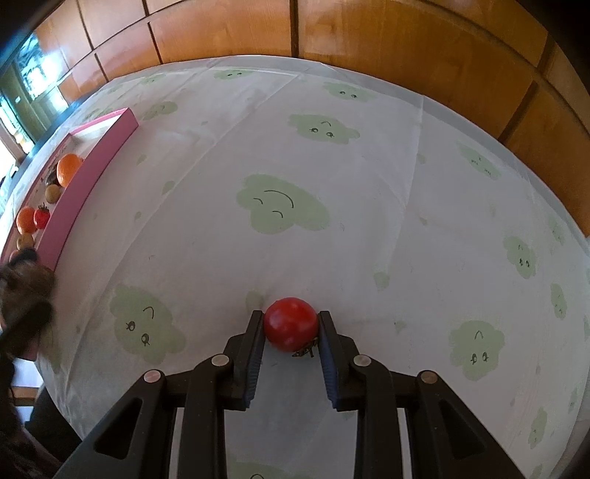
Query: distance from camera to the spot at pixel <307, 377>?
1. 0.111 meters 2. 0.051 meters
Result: 1
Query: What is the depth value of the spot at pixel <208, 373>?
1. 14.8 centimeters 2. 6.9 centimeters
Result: 2
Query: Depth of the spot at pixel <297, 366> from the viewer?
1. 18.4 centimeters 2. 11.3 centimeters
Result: 2
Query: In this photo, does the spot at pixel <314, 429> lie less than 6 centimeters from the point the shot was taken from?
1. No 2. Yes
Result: 1
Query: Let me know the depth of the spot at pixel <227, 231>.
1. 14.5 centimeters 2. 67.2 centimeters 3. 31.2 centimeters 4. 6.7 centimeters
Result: 1
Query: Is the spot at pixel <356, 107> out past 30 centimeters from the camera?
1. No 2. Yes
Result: 1
